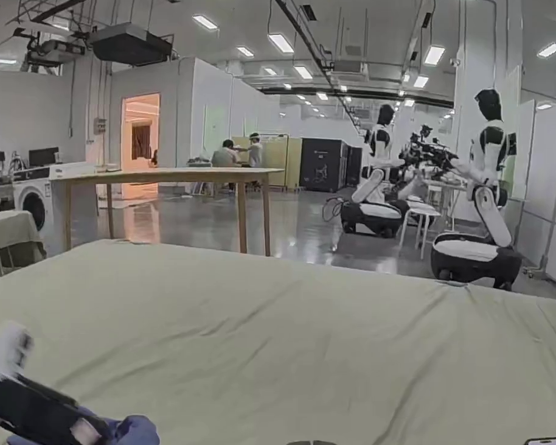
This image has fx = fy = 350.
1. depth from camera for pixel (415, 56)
777 cm
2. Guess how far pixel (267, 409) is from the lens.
45 cm
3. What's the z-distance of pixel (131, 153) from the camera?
805 cm
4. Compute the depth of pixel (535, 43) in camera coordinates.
603 cm
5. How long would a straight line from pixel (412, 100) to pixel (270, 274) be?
817 cm
